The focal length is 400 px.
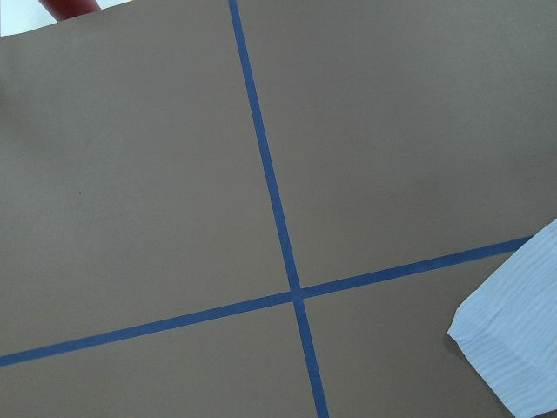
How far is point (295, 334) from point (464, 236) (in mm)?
186

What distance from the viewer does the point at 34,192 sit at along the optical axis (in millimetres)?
457

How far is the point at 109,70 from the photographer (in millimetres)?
488

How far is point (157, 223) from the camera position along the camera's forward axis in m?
0.428

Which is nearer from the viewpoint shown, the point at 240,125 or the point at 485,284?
the point at 485,284

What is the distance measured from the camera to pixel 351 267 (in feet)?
1.284

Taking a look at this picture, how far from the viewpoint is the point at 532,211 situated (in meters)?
0.384

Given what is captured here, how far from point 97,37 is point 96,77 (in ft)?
0.195

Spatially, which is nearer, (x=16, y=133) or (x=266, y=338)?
(x=266, y=338)

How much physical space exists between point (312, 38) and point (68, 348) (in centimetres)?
42.3

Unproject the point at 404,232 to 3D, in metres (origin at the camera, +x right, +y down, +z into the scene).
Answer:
(0.122, 0.020, 0.394)

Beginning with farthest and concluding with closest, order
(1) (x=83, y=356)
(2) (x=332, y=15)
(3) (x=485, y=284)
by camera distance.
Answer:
(2) (x=332, y=15), (1) (x=83, y=356), (3) (x=485, y=284)

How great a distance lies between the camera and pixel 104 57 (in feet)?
1.619

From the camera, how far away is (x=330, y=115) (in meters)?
0.436

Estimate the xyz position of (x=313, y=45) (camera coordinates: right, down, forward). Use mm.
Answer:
(40, -189, 461)

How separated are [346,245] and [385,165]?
0.092m

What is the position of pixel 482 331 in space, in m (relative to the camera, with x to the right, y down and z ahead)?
(0.180, 0.106, 0.356)

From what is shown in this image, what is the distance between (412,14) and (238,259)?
0.335m

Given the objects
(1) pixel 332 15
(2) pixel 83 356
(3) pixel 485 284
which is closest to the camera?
(3) pixel 485 284

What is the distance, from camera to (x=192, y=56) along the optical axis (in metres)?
0.478

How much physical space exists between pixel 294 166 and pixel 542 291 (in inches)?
10.16

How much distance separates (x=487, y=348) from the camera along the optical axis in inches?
13.97

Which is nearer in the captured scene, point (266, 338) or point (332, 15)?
point (266, 338)
